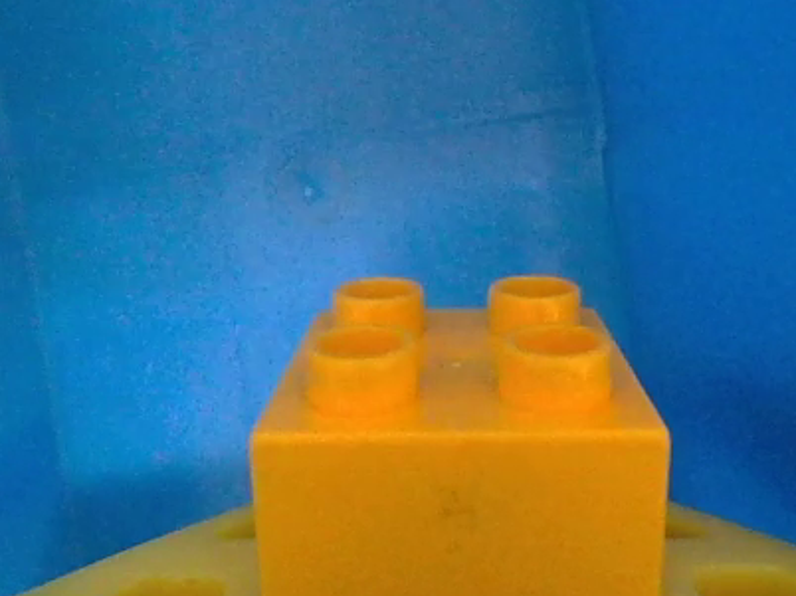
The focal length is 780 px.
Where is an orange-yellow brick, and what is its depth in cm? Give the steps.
Position in the image: (464, 533)
Edges: (256, 498), (666, 498)
Size in the image = 666 - 256 = 410 px
Actual size: about 3.2 cm
Depth = focal length * actual size / size in the image = 780 * 3.2 / 410 = 6.1 cm
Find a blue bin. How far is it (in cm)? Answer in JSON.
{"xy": [179, 52], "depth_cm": 16.6}
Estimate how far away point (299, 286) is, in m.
0.165
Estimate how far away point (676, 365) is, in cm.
13.0
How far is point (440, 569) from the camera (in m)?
0.063
